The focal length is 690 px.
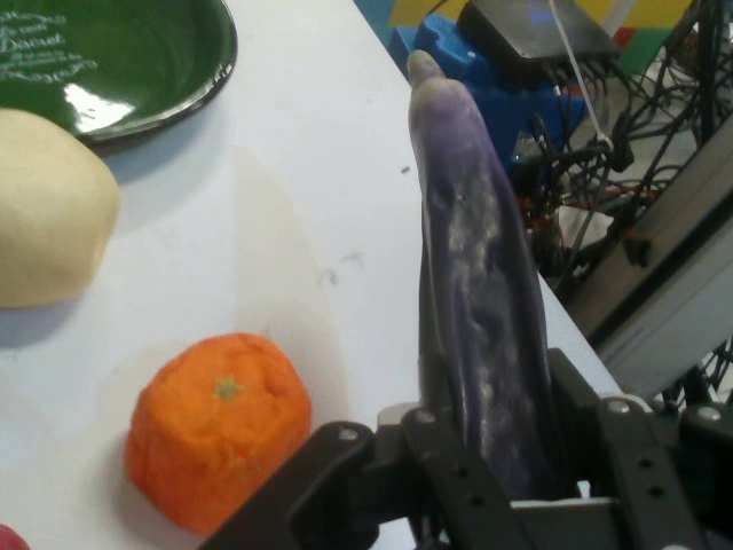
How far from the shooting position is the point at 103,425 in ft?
0.85

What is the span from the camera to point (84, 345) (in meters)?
0.28

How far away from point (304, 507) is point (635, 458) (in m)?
0.06

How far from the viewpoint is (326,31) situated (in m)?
0.49

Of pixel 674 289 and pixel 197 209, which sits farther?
pixel 674 289

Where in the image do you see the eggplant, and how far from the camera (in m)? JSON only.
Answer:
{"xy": [474, 287], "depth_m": 0.175}

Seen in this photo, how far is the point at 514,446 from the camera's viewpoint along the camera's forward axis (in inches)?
6.23

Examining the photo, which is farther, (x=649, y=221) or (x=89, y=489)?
(x=649, y=221)

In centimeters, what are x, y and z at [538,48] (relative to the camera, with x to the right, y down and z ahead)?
(23.8, -31.5, 97.3)

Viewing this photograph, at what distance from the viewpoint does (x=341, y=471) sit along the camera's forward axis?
0.13 metres

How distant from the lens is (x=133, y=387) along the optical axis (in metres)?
0.27

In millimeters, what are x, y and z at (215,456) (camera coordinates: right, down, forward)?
(-47, 57, 218)

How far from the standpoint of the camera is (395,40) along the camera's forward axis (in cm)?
105.4

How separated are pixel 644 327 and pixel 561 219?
0.19 meters

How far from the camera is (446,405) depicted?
0.16 m

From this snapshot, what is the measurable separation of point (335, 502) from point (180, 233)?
0.753 feet

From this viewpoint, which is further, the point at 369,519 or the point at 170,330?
the point at 170,330

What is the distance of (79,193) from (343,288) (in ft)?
0.43
